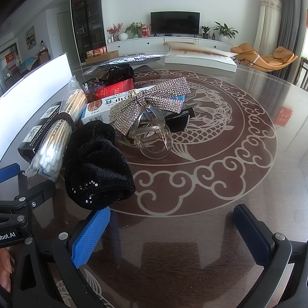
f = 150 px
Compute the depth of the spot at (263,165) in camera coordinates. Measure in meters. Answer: The camera is 0.129 m from the spot at (263,165).
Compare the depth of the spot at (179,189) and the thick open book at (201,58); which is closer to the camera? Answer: The spot at (179,189) is in front.
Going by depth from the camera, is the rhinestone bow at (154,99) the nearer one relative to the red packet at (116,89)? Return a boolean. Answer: true
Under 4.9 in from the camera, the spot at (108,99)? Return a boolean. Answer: false
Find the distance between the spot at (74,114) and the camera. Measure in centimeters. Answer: The camera is 15.7 cm from the spot at (74,114).
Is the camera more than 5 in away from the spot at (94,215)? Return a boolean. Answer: false
